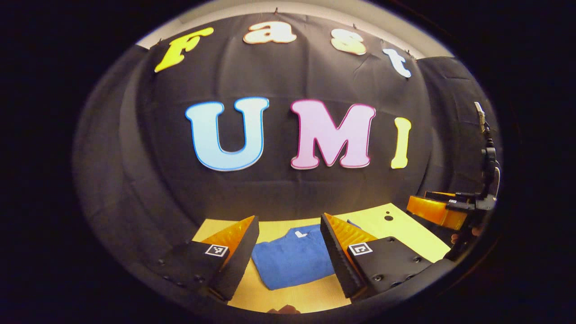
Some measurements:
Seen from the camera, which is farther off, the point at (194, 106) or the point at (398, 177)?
point at (398, 177)
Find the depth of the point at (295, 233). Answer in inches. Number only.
22.5
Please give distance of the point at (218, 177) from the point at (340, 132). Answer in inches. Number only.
21.3
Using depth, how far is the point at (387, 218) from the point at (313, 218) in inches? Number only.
15.8
